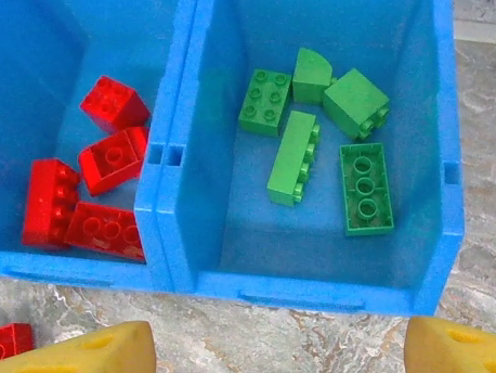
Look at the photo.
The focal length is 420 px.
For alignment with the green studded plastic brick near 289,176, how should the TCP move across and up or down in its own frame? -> right 0.4 inches and down 2.1 inches
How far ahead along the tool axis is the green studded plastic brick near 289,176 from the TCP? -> 7.9 inches
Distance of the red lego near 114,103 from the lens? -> 12.6 inches
